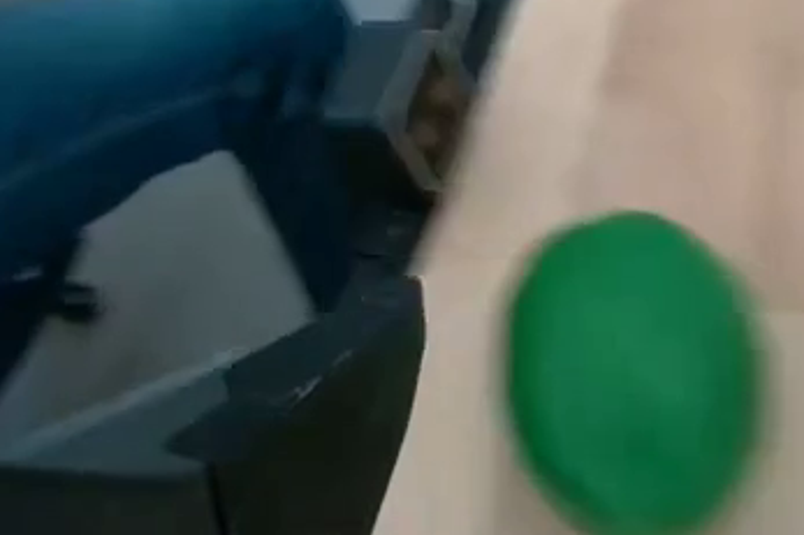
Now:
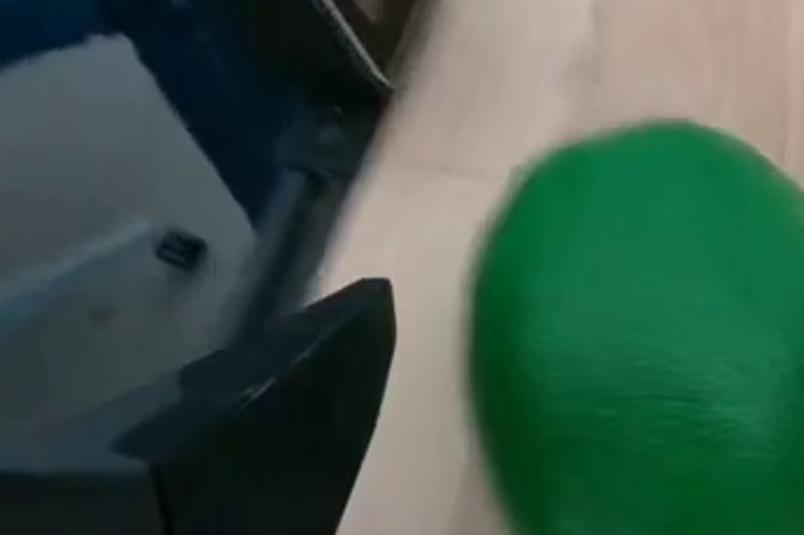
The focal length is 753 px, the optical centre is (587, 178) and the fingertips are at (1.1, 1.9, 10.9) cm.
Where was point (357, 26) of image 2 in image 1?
[418, 154]
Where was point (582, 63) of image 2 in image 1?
[579, 174]
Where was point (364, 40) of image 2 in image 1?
[424, 163]
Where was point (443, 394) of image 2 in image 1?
[480, 409]
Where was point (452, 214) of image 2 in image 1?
[482, 284]
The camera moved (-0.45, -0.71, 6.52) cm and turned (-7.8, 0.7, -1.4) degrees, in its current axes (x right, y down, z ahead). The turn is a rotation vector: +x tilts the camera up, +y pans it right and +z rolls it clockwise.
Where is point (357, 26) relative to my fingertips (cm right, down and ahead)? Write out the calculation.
In image 1: (418, 154)
Lens distortion: small
Without the rotation = (418, 154) rotated by (7.8, -0.7, 1.4) degrees = (408, 46)
Parallax in x = 408 - 357 = 51 px
Pixels from centre = 408 - 587 = -179 px
Depth = (focal length * move right - pixels from centre * move ahead) / parallax = (753 * (-0.45) - (-179) * 6.52) / 51 = (-338.85 - (-1167.08)) / 51 = 828.23 / 51 = 16.2 cm
Right of the camera = (x - centre x) * depth / focal length = (357 - 587) * 16.2 / 753 = -4.9 cm
Down from the camera = (y - centre y) * depth / focal length = (26 - 178) * 16.2 / 753 = -3.3 cm
Offset = (right, down, depth) - fingertips = (-4.9, -3.3, 16.2) - (1.1, 1.9, 10.9) = (-6.0, -5.2, 5.3) cm
Would the fingertips close on that exact spot? no
